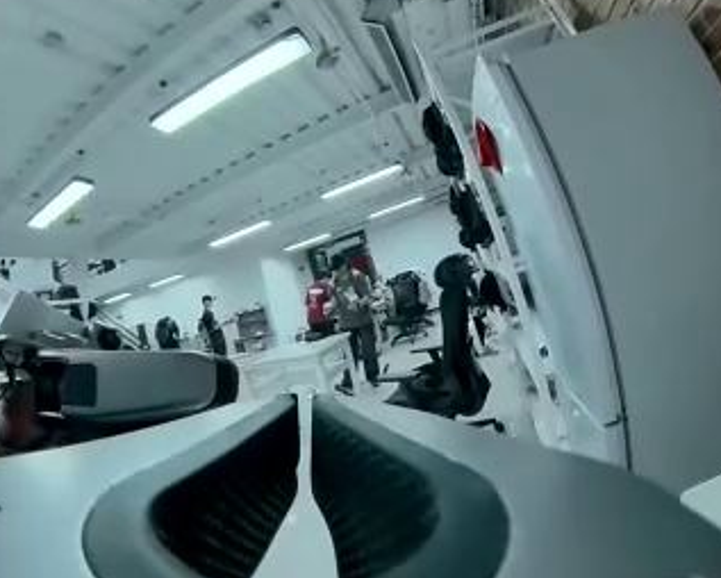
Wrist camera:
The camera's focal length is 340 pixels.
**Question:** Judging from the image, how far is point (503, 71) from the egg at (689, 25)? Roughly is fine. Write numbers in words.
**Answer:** egg not found

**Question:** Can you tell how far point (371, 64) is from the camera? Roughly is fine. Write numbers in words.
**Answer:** two hundred seventy-four centimetres

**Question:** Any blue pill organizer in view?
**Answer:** no

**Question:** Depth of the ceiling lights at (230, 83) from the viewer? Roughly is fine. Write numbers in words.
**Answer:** one hundred eighty-four centimetres

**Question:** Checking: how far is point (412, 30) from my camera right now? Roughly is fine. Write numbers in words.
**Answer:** one hundred ninety-five centimetres

